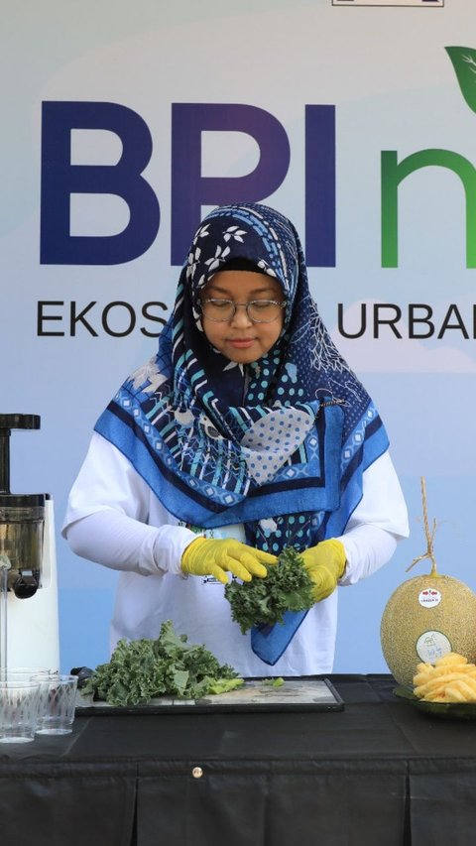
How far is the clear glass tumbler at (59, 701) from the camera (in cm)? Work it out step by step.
Edge pixels: (57, 673), (55, 736)
Real size ≈ 7.2 cm
Size in the image = √((57 − 55)² + (736 − 673)²) = 63 px
Focal length ≈ 3020 px
Depth = focal length × real size / size in the image = 3020 × 7.2 / 63 = 345.1 cm
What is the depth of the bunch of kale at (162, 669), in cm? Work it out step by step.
Edge pixels: (83, 692), (242, 678)
Real size ≈ 19.3 cm
Size in the image = √((242 − 83)² + (692 − 678)²) = 160 px
Depth = focal length × real size / size in the image = 3020 × 19.3 / 160 = 364.3 cm
